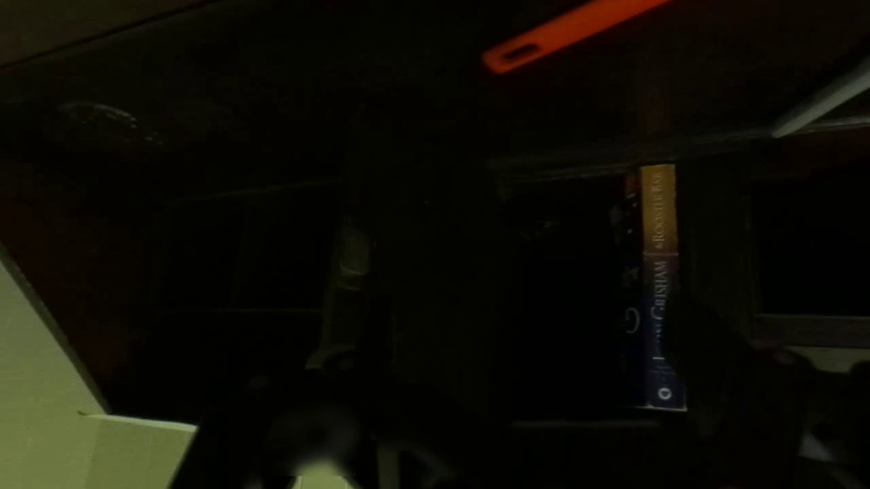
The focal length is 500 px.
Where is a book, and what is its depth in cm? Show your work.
Position in the image: (666, 391)
Edges: (655, 166), (665, 408)
Span in pixels = sqrt((665 - 655)**2 + (408 - 166)**2) = 242 px
True span ~ 18.6 cm
Depth = focal length * true span / span in pixels = 500 * 18.6 / 242 = 38.4 cm
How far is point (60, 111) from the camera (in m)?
0.407
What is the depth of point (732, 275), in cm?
35.7
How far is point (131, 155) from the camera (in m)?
0.481
